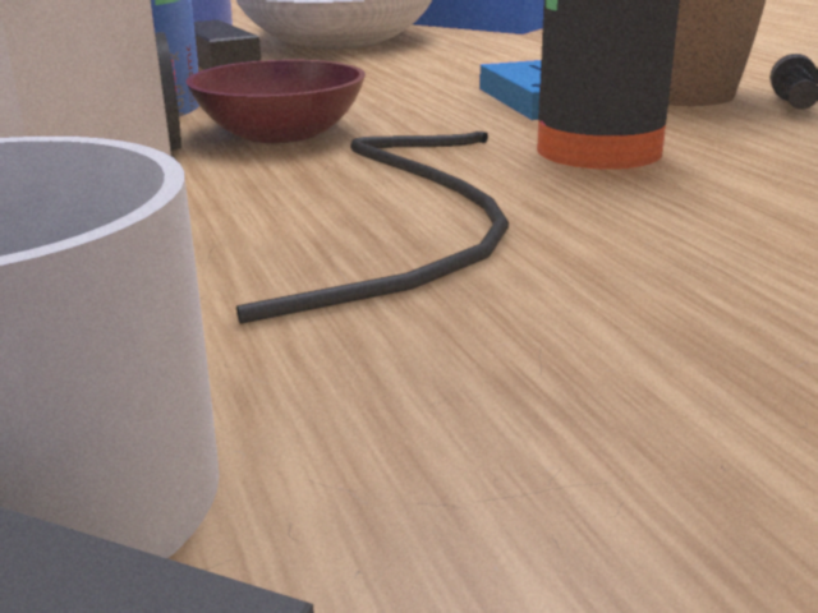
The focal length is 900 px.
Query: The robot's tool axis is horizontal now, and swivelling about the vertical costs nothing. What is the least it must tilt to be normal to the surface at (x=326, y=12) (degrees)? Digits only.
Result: 28
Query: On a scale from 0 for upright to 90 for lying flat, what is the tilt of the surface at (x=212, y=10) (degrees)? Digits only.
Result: 1
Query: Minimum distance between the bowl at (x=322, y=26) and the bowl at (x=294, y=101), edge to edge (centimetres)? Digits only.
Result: 16
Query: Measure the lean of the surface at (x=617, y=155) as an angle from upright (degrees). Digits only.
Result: 0
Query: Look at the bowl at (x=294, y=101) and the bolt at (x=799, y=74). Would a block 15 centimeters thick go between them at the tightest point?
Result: Yes.
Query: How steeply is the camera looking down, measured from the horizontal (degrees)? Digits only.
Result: 26
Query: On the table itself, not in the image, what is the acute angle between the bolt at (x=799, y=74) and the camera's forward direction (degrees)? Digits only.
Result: 15
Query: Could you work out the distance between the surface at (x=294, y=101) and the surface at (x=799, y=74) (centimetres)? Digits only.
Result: 27
